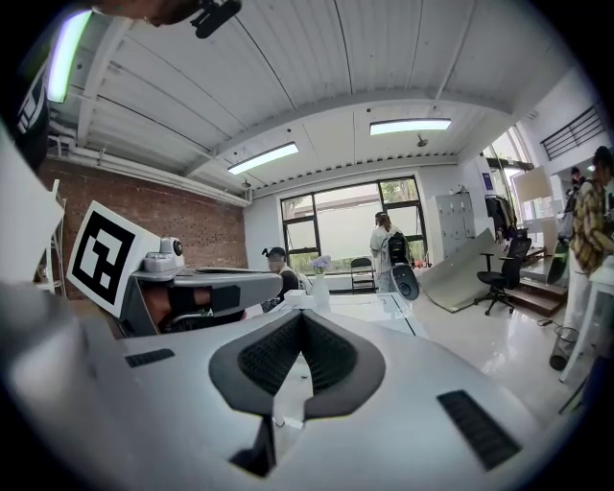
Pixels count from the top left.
(1) distance point column 200, row 229 and the table at column 379, row 309
Solution: Roughly 3.29 m.
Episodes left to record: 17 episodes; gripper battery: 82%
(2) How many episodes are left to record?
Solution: There are 17 episodes left to record.
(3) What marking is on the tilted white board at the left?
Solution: A black-and-white square marker pattern
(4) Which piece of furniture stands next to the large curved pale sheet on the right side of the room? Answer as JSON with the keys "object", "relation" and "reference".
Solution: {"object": "black office chair", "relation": "next to", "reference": "large curved pale sheet"}
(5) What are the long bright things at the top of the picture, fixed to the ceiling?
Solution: Ceiling lights
